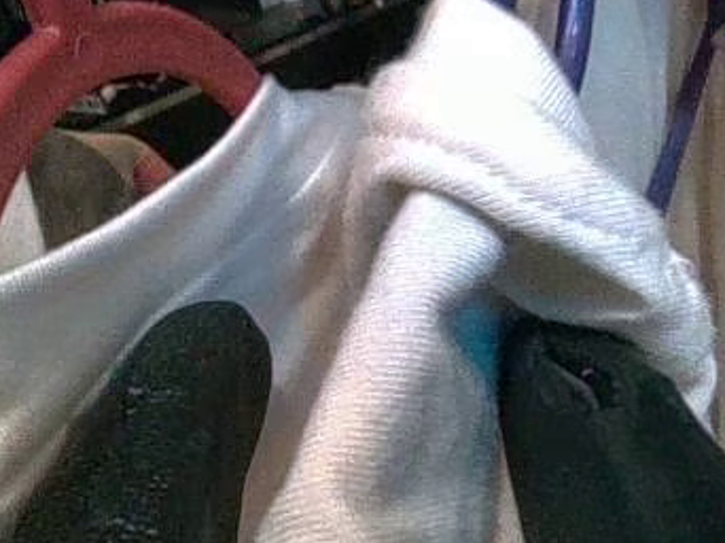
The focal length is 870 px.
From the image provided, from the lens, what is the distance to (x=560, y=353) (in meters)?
0.085

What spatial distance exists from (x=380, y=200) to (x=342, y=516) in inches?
1.23

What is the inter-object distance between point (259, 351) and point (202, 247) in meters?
0.016

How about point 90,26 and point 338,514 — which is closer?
point 338,514

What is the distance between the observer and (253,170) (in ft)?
0.354

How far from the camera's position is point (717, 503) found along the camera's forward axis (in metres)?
0.068

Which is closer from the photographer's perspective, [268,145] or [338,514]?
[338,514]

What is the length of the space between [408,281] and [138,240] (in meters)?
0.030

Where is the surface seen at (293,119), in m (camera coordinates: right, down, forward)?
(-0.009, -0.020, 0.115)

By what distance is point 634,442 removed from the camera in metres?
0.073

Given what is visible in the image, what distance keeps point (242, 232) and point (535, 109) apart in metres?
0.042

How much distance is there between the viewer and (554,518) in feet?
0.268

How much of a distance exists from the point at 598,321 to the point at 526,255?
0.43 inches

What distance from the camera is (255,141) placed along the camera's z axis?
10.8 cm

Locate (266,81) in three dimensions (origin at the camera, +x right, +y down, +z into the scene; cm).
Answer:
(-1.3, -2.5, 11.5)

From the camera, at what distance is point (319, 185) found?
0.115 metres

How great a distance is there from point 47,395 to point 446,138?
4.5cm

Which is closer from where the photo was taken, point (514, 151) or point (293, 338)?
point (514, 151)

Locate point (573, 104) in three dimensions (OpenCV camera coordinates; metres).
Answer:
(0.020, -0.016, 0.086)

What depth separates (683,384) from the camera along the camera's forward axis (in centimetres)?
9.5

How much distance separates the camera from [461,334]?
85 millimetres
